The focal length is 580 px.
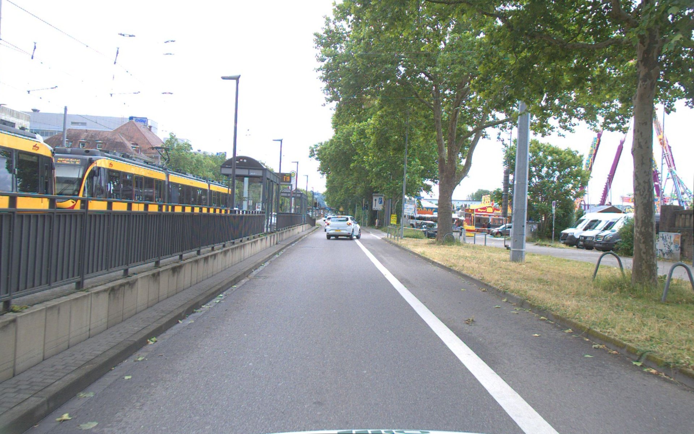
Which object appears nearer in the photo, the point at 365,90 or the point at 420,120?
the point at 365,90

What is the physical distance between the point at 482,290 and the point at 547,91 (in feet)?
25.0

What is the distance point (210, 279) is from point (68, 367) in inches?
279

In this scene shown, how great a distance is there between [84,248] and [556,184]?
164ft

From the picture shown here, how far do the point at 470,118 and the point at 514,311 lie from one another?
27.6m

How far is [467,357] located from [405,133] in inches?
1409

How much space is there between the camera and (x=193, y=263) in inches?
424

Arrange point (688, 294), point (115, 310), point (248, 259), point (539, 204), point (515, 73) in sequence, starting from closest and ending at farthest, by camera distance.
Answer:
point (115, 310) < point (688, 294) < point (515, 73) < point (248, 259) < point (539, 204)

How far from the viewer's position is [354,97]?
108ft

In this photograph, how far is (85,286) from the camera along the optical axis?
21.3 ft

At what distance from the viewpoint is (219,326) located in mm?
7854

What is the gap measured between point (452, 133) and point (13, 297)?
3031 centimetres

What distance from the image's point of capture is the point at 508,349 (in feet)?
22.6

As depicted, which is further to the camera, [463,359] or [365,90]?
[365,90]

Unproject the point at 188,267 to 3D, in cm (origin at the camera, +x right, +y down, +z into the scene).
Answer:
(-293, 92, 1043)

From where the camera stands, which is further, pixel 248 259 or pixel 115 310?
pixel 248 259

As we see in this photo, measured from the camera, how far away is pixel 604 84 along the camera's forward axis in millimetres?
17291

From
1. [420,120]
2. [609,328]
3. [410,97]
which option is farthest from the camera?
[420,120]

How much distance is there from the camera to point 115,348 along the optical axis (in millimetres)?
5982

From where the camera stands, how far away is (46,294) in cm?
576

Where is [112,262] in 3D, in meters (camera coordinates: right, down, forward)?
(-2.92, 0.56, 7.10)

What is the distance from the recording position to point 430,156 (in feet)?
193

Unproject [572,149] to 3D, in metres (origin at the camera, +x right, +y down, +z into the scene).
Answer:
(20.19, -5.58, 53.71)
